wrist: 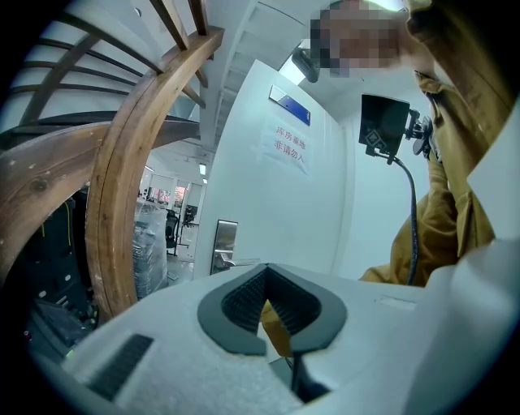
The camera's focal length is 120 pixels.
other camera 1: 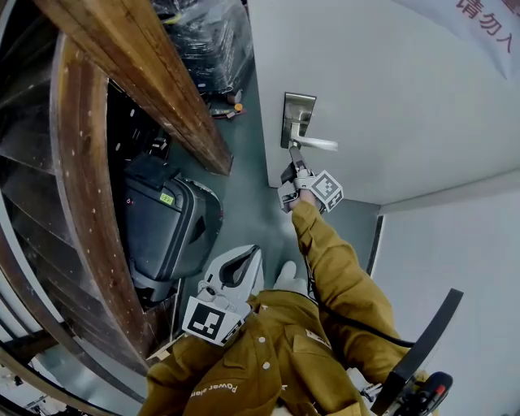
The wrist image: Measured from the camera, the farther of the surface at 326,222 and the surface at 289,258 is the surface at 326,222.
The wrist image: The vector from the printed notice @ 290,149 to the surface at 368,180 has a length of 612mm.
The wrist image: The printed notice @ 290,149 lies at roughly 539mm from the camera.
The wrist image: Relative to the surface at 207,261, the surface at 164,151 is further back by 2375mm.
